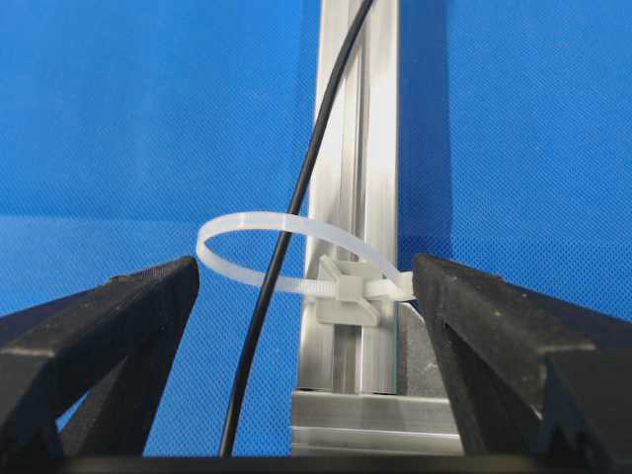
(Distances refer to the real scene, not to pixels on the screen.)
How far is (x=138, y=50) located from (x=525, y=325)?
237mm

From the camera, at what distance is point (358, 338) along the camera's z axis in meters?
0.20

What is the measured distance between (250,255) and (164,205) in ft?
0.14

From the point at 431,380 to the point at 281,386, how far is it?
0.178 feet

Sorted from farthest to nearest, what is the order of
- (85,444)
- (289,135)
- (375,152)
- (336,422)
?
(289,135) → (375,152) → (336,422) → (85,444)

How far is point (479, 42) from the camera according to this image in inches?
10.81

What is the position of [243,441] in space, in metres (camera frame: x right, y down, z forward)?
(-0.023, 0.065, 0.214)

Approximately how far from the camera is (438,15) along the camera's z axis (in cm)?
28.1

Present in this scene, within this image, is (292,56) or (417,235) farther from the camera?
(292,56)

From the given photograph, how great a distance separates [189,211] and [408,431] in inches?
4.68

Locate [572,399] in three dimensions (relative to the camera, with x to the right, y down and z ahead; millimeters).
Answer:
(30, 18, 75)

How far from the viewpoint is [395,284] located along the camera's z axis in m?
0.19

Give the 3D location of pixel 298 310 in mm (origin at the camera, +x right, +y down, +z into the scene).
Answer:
(-5, 23, 232)

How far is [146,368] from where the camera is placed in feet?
0.42

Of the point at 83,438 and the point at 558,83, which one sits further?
the point at 558,83

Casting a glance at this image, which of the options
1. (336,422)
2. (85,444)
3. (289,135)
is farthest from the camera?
(289,135)

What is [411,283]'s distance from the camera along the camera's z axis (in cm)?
18.8

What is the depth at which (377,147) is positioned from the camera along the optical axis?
22.2cm

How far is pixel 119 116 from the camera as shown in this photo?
268 millimetres

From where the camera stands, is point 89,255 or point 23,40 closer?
point 89,255

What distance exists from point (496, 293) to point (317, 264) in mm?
99

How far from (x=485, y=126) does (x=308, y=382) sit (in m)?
0.13

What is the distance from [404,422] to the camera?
187 mm
